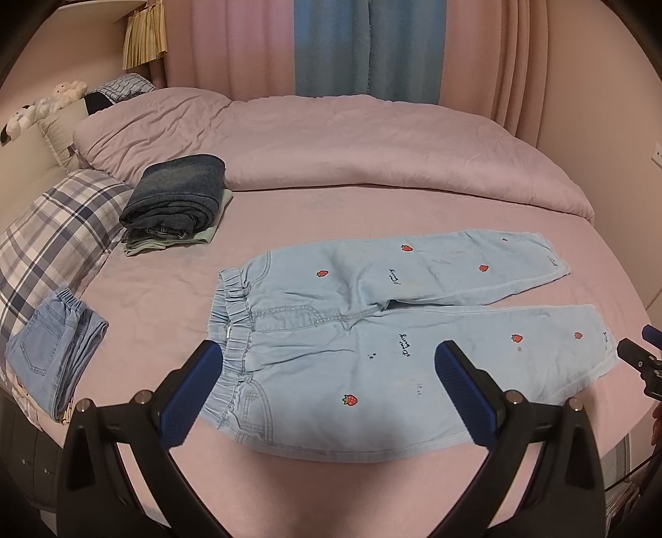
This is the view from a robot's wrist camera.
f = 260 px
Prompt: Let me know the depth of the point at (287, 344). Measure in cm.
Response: 28.6

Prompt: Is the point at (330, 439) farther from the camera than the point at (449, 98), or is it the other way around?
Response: point at (449, 98)

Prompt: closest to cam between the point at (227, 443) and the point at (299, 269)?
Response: point at (227, 443)

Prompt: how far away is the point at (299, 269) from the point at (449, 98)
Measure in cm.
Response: 124.8

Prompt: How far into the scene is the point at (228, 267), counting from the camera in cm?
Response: 40.3

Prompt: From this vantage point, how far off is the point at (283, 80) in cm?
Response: 96.1

